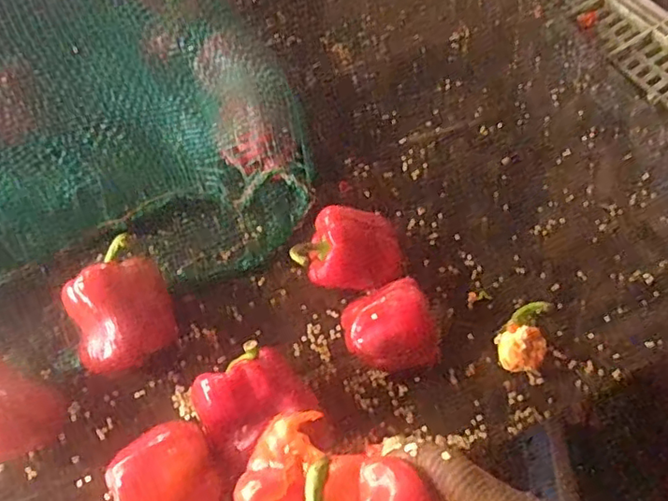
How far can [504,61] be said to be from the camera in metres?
0.664

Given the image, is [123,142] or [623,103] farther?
[623,103]

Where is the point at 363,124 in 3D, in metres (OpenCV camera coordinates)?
(0.032, -0.136, 0.624)

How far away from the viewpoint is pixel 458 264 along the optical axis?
1.796 ft

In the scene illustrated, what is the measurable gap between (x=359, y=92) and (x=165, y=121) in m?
0.214

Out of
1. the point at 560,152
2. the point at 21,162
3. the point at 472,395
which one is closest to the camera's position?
the point at 472,395

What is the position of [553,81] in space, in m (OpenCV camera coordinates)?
(0.248, -0.191, 0.652)

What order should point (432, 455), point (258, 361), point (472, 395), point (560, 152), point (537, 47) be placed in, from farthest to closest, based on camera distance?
1. point (537, 47)
2. point (560, 152)
3. point (472, 395)
4. point (258, 361)
5. point (432, 455)

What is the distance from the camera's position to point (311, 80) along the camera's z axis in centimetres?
64.5

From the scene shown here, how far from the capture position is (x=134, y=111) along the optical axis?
1.879 feet

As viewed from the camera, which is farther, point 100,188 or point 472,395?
point 100,188

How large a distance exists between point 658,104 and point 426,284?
1.180 feet

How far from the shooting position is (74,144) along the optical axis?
55.7 centimetres

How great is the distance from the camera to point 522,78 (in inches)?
25.55

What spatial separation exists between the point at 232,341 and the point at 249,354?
8.7 centimetres

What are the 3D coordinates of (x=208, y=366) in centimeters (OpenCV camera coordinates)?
(-10.9, 10.1, 50.0)

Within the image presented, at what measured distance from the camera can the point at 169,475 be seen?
39.3 cm

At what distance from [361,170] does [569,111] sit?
0.793ft

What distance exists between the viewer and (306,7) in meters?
0.705

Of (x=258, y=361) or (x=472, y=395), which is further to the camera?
(x=472, y=395)

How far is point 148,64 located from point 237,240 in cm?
20.1

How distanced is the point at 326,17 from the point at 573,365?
1.567ft

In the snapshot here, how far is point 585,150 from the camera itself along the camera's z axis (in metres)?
0.607
